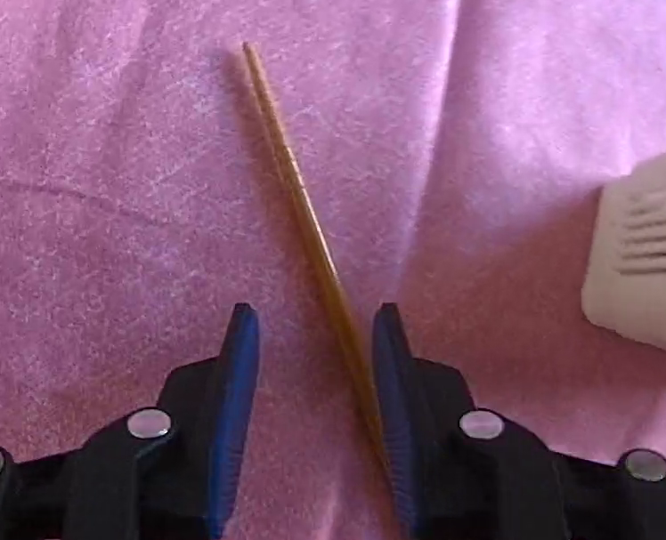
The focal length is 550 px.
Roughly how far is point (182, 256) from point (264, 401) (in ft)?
0.145

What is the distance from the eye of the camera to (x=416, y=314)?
15.3cm

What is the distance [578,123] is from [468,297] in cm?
7.2

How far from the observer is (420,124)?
0.154 metres

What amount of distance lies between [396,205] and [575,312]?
7.0 cm

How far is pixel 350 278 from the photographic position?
149mm

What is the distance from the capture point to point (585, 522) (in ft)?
0.234

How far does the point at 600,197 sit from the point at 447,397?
11.2 centimetres

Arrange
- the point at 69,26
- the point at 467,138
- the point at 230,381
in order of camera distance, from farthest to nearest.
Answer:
1. the point at 467,138
2. the point at 69,26
3. the point at 230,381

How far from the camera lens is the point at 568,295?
0.540 ft

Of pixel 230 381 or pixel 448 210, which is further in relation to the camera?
pixel 448 210

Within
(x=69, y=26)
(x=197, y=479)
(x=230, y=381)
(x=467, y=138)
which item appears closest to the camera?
(x=197, y=479)

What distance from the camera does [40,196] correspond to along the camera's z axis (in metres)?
0.131

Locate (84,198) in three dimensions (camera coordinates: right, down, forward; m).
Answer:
(-0.066, -0.017, 0.134)

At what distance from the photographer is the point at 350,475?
149 millimetres

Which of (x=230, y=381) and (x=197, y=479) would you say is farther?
(x=230, y=381)

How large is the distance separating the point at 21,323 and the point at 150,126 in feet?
0.211

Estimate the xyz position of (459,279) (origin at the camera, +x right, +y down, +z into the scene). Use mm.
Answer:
(37, 3, 156)

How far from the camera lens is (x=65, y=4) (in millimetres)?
131

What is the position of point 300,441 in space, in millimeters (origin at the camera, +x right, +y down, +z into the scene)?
(-9, 48, 146)

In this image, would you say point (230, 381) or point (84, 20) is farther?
point (84, 20)

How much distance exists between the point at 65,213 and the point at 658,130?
20.3 centimetres

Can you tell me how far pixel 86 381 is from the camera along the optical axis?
13.4 centimetres
